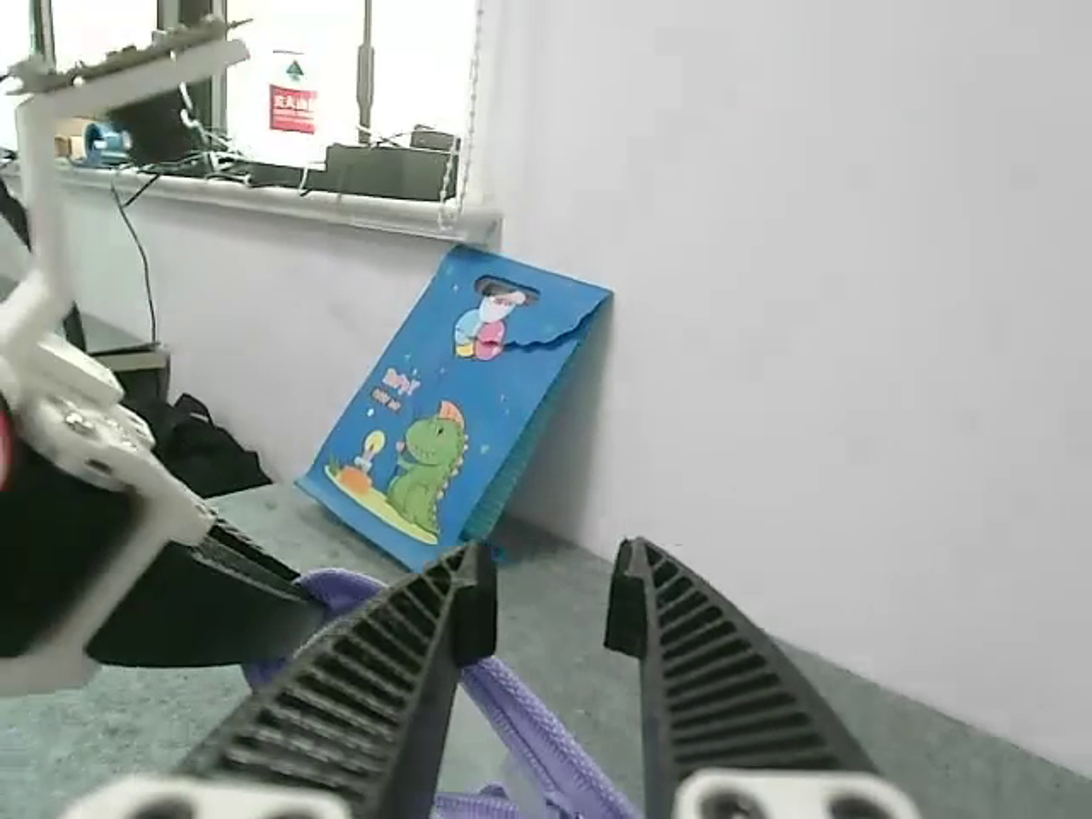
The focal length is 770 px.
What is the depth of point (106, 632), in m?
0.156
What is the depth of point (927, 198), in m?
0.438
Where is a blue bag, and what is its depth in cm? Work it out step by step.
Position in the image: (461, 410)
Edges: (373, 542), (539, 269)
Size in pixels = √((539 − 373)² + (542 − 269)²) = 320 px
Real size ≈ 25.1 cm
Distance = focal length × real size / size in pixels = 770 × 25.1 / 320 = 60.4 cm
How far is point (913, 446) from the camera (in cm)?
45.4
